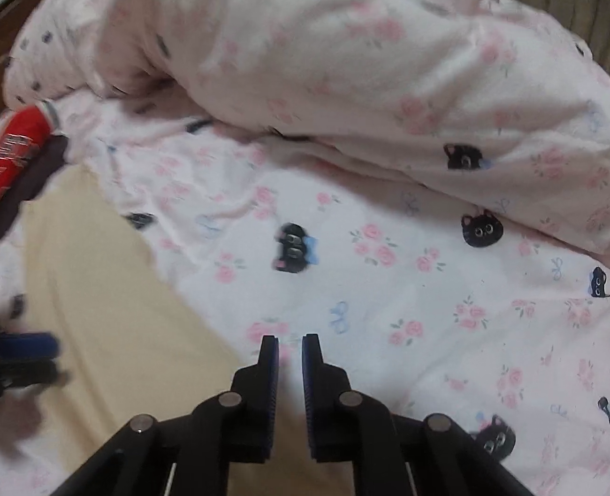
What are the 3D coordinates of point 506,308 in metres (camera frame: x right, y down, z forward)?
(0.139, 0.038, 0.159)

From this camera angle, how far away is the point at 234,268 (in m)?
0.180

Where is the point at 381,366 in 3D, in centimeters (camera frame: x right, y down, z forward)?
(4.2, 6.3, 14.2)

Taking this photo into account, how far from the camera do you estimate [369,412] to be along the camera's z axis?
0.070 m

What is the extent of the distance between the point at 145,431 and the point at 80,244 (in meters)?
0.200

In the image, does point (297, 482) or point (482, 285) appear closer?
point (297, 482)

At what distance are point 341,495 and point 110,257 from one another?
21.0cm

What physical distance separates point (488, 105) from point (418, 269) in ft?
0.363

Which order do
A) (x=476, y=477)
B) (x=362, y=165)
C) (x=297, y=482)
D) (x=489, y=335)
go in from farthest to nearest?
(x=362, y=165) > (x=489, y=335) > (x=297, y=482) > (x=476, y=477)

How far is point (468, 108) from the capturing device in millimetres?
117

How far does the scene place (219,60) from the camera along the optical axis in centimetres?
17.4

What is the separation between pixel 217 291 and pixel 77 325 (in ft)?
0.355

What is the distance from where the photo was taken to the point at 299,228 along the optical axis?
192 millimetres

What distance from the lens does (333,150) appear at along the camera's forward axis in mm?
208

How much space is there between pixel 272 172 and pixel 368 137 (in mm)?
82

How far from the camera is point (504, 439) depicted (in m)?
0.102

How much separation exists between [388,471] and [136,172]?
30.1 cm

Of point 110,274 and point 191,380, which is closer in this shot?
point 191,380

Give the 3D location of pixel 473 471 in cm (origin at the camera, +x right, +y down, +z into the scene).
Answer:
(4.2, 5.3, 4.5)

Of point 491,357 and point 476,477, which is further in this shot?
point 491,357

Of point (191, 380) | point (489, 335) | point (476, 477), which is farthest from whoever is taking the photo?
point (489, 335)

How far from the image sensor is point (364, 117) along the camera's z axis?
5.98 inches

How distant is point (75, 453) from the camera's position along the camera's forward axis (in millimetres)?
96
